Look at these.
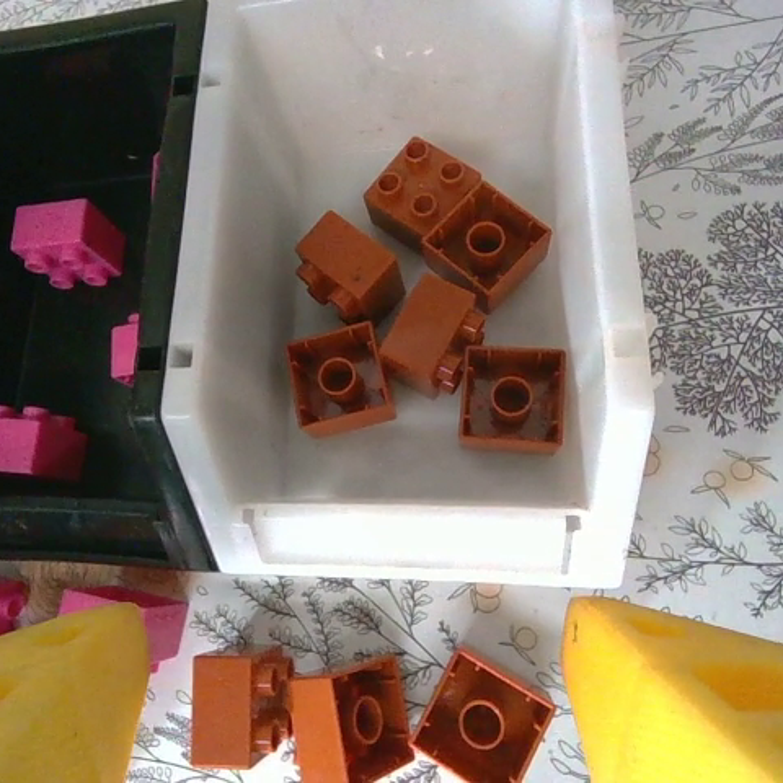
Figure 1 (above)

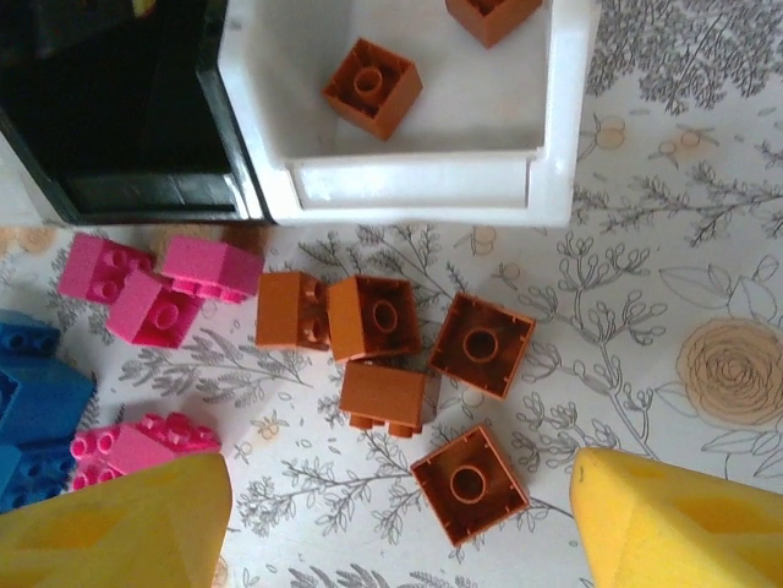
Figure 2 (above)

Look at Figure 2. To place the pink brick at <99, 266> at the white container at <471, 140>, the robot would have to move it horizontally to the right in the image.
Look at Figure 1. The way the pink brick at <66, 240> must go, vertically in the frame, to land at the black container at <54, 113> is up.
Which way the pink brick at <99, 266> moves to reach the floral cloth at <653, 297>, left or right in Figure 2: right.
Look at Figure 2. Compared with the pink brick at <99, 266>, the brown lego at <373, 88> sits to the right in the photo.
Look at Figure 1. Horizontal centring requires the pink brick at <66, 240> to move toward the right.
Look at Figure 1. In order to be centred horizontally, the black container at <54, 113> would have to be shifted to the right.
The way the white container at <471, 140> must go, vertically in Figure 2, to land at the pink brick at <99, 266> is down.
